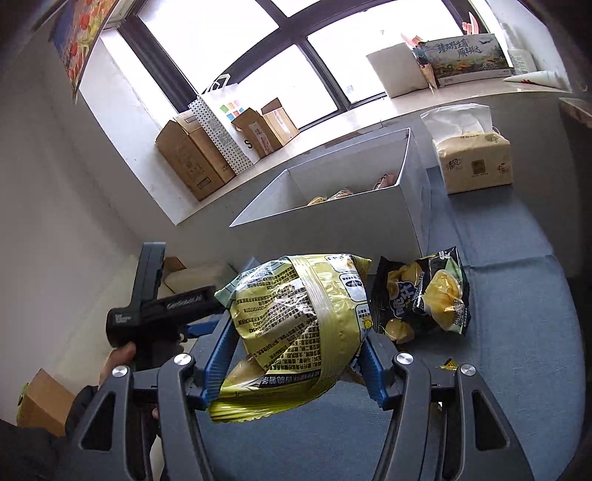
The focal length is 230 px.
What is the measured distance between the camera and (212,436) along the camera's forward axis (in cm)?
21.4

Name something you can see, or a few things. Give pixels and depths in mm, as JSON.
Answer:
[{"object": "black chip bag", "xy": [426, 296], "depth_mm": 180}, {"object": "pale green chip bag", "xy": [296, 318], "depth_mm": 88}]

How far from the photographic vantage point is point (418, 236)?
219 mm

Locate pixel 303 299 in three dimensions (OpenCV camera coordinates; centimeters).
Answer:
(0.5, 1.8, 9.2)

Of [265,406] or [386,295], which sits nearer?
[265,406]

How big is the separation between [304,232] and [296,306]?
211 mm

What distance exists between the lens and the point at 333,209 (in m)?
0.243

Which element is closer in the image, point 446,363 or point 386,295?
point 446,363

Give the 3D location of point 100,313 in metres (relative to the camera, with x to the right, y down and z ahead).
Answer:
(-1.091, 0.331, 0.926)

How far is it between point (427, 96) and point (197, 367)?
26.51 inches

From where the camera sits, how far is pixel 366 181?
40.4cm

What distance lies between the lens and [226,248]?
2.968 feet

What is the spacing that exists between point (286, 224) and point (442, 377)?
260 millimetres

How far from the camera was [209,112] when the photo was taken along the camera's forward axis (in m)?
0.750

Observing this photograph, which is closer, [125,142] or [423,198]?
[423,198]

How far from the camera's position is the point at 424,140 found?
14.25 inches

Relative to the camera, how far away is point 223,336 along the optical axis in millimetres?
90

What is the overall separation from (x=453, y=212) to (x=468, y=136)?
13.8 cm
